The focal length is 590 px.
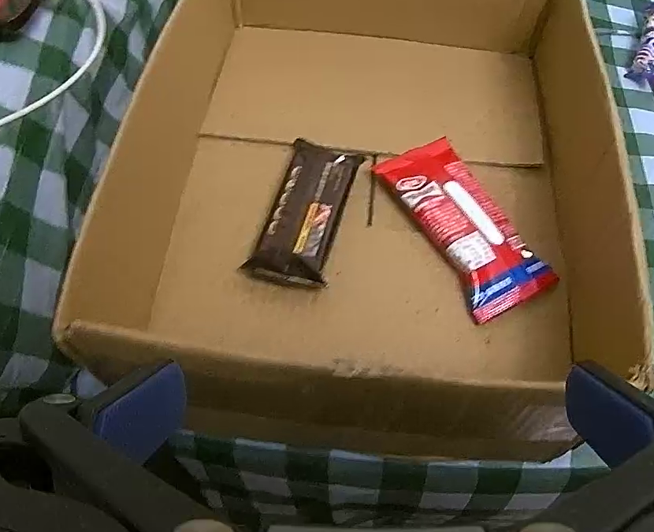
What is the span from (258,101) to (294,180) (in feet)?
0.30

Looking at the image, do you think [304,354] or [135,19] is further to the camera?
[135,19]

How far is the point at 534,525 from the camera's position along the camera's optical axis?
6.1 centimetres

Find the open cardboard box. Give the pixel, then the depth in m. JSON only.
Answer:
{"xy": [597, 138], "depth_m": 0.315}

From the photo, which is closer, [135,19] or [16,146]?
[16,146]

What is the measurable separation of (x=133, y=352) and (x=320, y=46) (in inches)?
12.45

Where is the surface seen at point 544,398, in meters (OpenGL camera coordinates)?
(0.092, -0.058, -0.236)

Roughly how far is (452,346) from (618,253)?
0.11m

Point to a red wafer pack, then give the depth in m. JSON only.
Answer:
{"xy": [463, 228], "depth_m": 0.358}

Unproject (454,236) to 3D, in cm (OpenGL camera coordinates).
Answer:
(7.8, 1.8, -35.6)

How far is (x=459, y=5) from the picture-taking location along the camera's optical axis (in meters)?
0.43

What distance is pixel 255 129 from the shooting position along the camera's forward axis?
0.42 metres

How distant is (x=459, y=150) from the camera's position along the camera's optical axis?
0.41m

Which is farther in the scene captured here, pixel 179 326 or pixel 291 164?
pixel 291 164

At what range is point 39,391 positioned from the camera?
338 millimetres

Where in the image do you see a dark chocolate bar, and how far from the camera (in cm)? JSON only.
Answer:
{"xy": [306, 213], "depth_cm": 36.8}

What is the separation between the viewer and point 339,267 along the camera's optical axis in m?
0.37

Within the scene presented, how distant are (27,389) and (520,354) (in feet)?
0.99

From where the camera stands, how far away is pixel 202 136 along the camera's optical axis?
0.42 meters

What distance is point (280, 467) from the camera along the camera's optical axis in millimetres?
353
